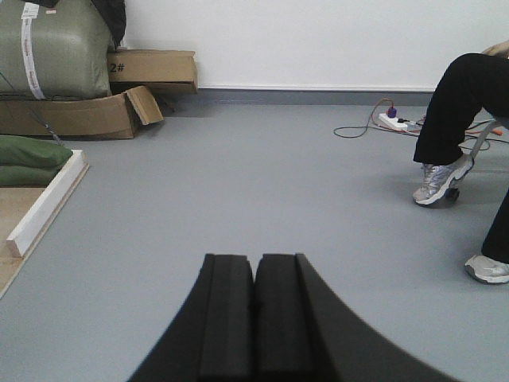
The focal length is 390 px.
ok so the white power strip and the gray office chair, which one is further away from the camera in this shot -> white power strip
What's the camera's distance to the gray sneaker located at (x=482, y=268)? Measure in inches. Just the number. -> 52.6
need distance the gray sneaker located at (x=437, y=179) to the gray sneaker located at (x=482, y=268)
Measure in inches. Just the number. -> 17.9
